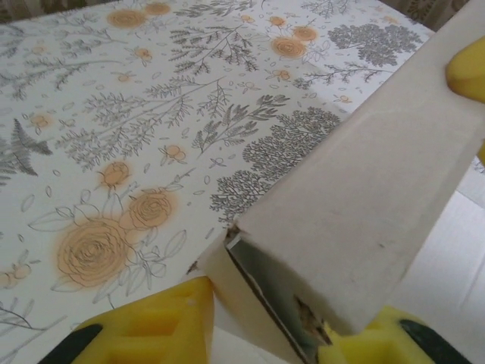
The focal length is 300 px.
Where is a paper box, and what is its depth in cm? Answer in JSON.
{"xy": [322, 249], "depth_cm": 4.9}
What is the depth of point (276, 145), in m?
0.245
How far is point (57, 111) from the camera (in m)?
0.237
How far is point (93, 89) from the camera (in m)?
0.255
